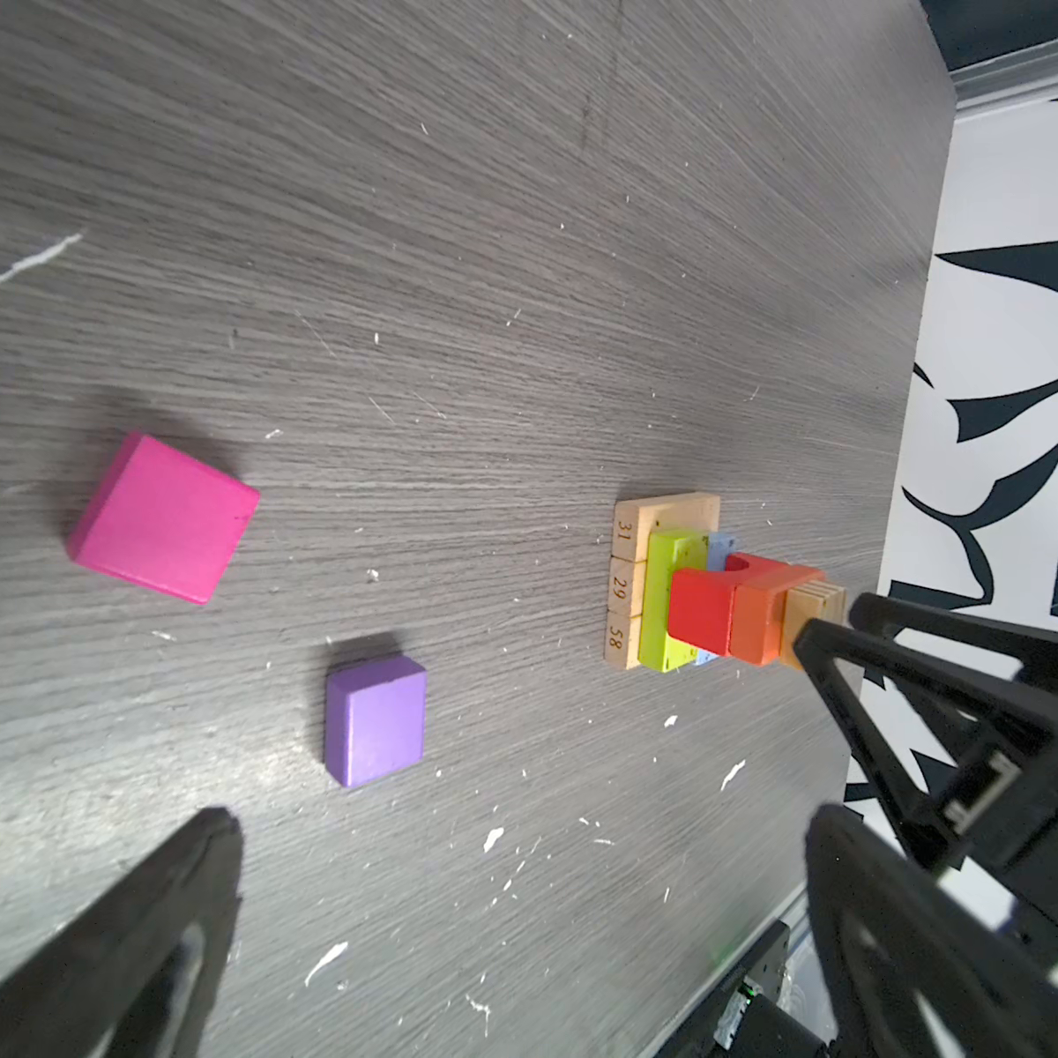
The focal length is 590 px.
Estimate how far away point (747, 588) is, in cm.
24.1
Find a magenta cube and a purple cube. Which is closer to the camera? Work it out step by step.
Magenta cube: pixel (160, 518), depth ≈ 13.5 cm
Purple cube: pixel (376, 719), depth ≈ 18.3 cm
Depths: 13.5 < 18.3
Closer to the camera: magenta cube
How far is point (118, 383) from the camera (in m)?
0.139
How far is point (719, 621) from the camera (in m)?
0.250
